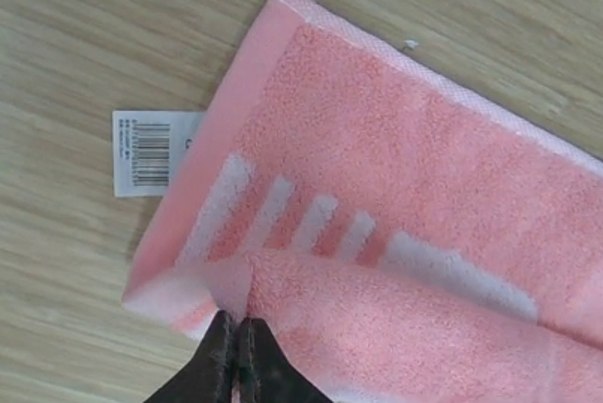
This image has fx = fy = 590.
Find the distance between the white barcode label at <150, 152> and the camera. (Unit: centimeters)
about 20.6cm
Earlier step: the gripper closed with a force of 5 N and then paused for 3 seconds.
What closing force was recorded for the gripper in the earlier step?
5 N
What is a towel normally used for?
Drying things
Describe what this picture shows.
A dark gripper holds the edge of a partly folded pink towel with pale stripes and a barcode tag, lying on a light wood-grain surface.
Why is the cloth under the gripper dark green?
It isn't green; it's pink.
